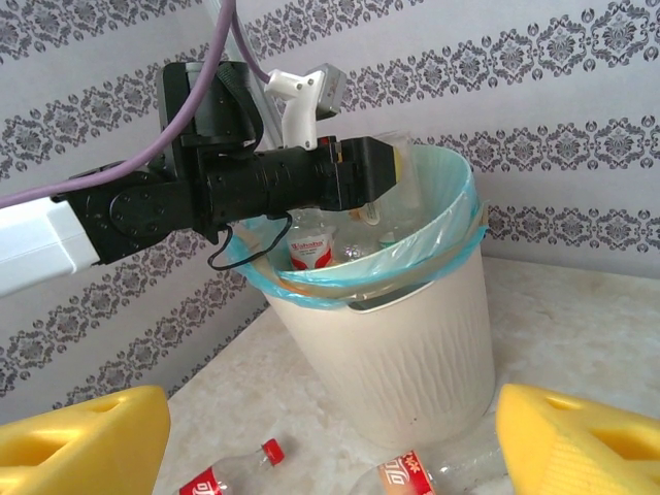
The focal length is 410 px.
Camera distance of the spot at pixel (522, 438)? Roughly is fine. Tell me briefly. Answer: I'd estimate 0.08 m.
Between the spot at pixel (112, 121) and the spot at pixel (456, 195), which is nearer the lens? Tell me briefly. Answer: Closer: the spot at pixel (456, 195)
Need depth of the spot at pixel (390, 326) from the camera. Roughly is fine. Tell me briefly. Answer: Looks like 0.37 m.
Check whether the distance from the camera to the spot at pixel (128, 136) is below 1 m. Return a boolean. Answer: true
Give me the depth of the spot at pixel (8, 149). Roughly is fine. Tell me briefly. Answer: It's 0.58 m away.
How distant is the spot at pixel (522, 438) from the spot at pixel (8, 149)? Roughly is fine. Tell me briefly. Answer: 0.73 m
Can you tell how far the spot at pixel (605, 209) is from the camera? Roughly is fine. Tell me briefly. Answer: It's about 0.58 m away.
